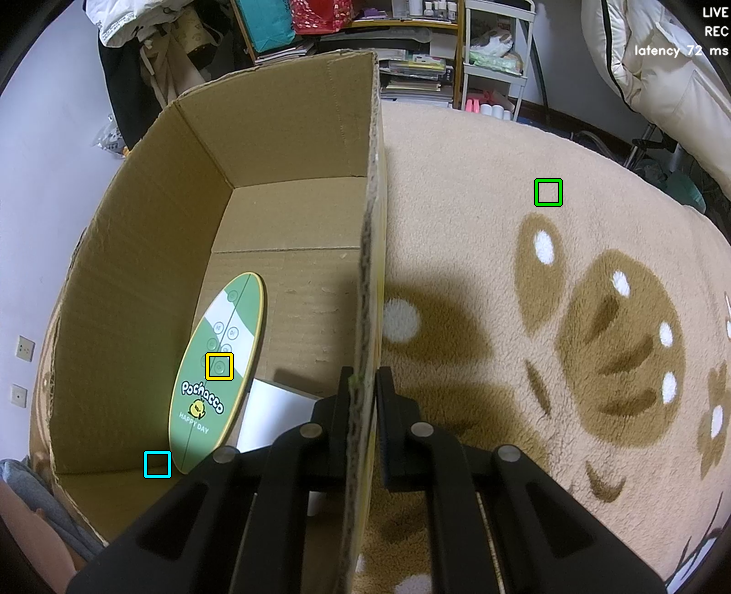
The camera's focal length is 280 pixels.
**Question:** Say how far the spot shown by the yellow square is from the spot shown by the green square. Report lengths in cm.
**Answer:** 29.6 centimeters

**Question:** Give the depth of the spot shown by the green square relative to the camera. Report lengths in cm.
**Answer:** 20.0 centimeters

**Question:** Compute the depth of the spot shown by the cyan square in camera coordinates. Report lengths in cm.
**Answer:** 13.2 centimeters

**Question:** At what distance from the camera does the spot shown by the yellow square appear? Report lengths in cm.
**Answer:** 16.1 centimeters

